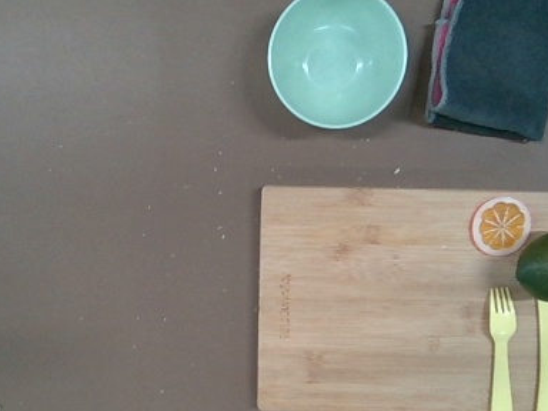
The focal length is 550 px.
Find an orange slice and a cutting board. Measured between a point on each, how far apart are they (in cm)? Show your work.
Orange slice: at (500, 226), depth ≈ 53.2 cm
Cutting board: at (374, 278), depth ≈ 55.3 cm
Offset across the image ≈ 12.8 cm
Depth offset = 55.3 − 53.2 = 2.1 cm
Distance = √(offset across the image² + depth offset²) = √(12.8² + 2.1²) = 13.0 cm
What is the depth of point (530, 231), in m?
0.53
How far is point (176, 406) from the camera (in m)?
0.61
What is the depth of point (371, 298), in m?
0.56
